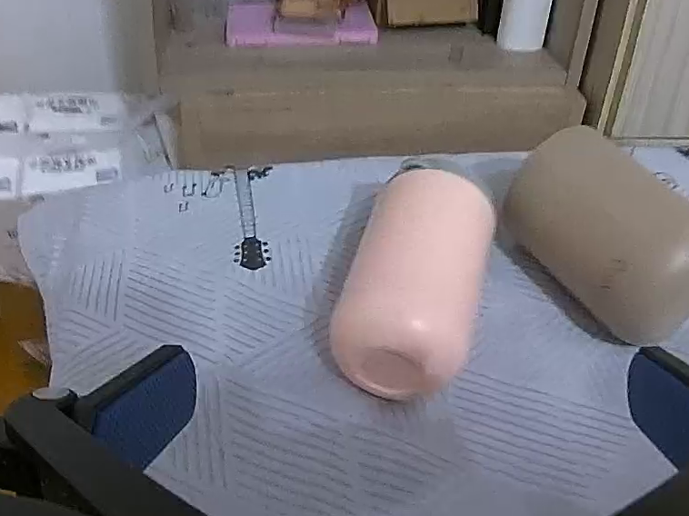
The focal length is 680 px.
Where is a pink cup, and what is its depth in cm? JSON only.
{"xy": [404, 320], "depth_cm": 26.8}
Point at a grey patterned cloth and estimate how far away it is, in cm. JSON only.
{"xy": [232, 266], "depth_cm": 34.8}
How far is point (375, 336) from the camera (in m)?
0.268
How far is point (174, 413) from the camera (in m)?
0.127
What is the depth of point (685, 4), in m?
0.662
